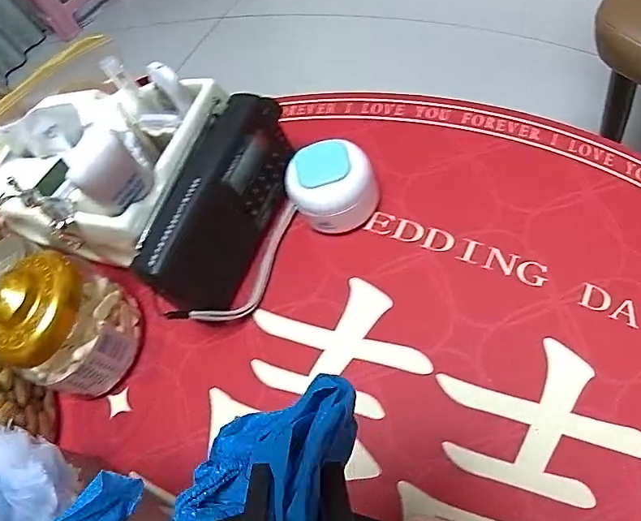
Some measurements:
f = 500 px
- Has the spot at pixel x=94, y=401 got more than 20 centimetres of space between it and the camera? Reply YES or NO.
- YES.
- Can you estimate how far the spot at pixel x=198, y=196 is from the spot at pixel x=153, y=466, in centimetres? A rough figure will do. Write numbers in words.
- Twenty centimetres.
- Depth to the spot at pixel x=280, y=375, please. (Unit: centimetres) A rough figure will do. Write numbers in words.
- Thirty-four centimetres.
- What is the distance between the camera and the spot at pixel x=556, y=260, in centimetres? A rough figure will do. Write numbers in words.
- Thirty-two centimetres.
- Between the spot at pixel x=280, y=375 and the spot at pixel x=343, y=97, what's the distance, in centimetres? A rough figure will do. Write numbers in words.
- Twenty-six centimetres.
- distance camera the spot at pixel x=153, y=466
(Unit: centimetres) A rough figure will do. Write numbers in words.
- Thirty-three centimetres.
- Give the depth of the spot at pixel x=198, y=196 relative to the camera. (Unit: centimetres) A rough figure will do. Write numbers in words.
- Thirty-two centimetres.
